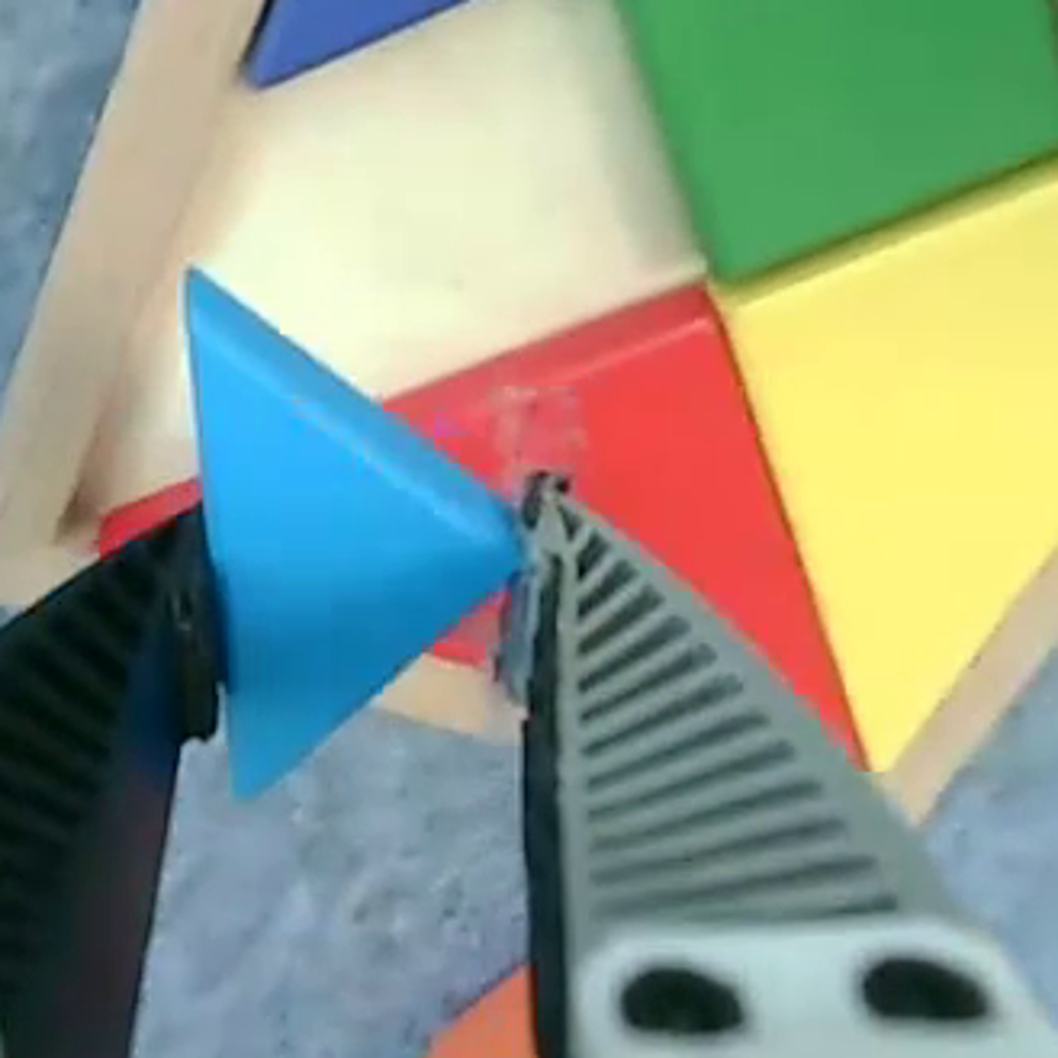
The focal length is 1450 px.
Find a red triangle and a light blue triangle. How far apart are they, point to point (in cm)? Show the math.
Red triangle: at (667, 480), depth ≈ 15.1 cm
Light blue triangle: at (323, 525), depth ≈ 11.5 cm
Gap across the image ≈ 3.6 cm
Depth gap = 15.1 − 11.5 = 3.6 cm
Distance = √(gap across the image² + depth gap²) = √(3.6² + 3.6²) = 5.1 cm
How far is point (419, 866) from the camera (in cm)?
18.8
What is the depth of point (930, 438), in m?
0.150
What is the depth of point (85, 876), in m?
0.089
